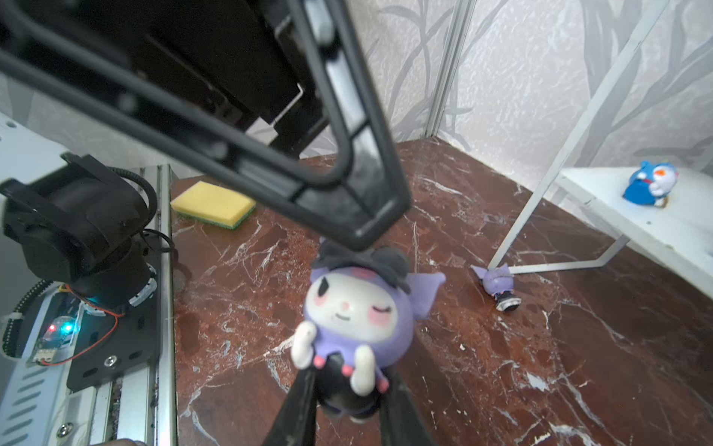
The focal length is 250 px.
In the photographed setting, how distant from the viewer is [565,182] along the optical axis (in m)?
0.277

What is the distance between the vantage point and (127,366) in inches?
9.33

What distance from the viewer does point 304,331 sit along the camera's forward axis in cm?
6.9

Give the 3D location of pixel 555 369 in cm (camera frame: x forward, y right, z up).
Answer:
(29.6, 22.4, -15.5)

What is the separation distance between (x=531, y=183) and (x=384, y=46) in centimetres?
46.7

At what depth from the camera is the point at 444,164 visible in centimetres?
65.4

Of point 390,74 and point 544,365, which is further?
point 390,74

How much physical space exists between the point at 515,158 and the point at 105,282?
79.3 centimetres

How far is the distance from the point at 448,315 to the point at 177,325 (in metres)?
0.326

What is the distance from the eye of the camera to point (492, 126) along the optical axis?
0.682 metres

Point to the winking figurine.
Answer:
(357,310)

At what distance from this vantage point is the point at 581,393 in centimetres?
28.0

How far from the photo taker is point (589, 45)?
0.499 m

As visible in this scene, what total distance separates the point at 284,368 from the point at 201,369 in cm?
8.3

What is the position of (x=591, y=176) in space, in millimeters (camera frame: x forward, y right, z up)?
(282, 248, 46)

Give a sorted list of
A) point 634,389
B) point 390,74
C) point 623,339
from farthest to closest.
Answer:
point 390,74 > point 623,339 > point 634,389

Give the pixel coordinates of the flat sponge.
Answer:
[212, 203]

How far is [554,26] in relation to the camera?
1.747 feet

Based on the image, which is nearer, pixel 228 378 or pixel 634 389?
pixel 228 378
